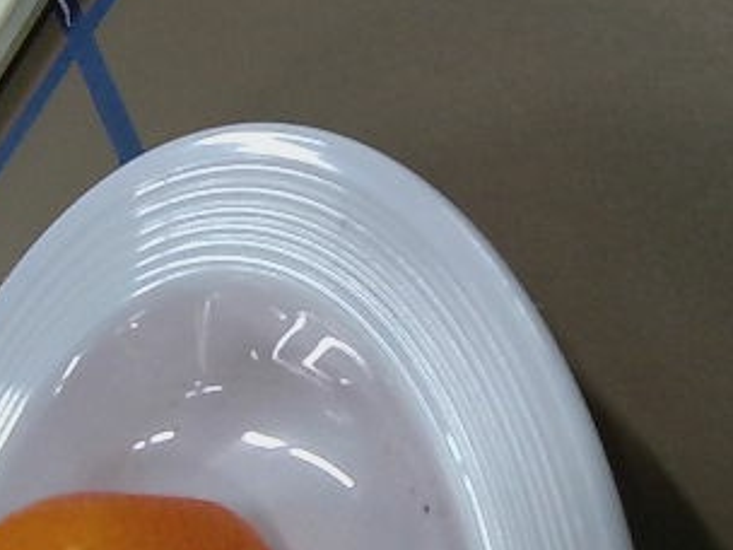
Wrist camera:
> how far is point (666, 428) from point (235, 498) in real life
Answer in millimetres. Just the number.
94
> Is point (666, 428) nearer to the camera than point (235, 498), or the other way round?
point (666, 428)
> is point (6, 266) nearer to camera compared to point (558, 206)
No
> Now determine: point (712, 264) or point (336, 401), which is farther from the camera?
point (336, 401)
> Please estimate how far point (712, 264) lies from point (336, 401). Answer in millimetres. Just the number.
76
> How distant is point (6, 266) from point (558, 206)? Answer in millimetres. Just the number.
211
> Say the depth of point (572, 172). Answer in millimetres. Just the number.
207
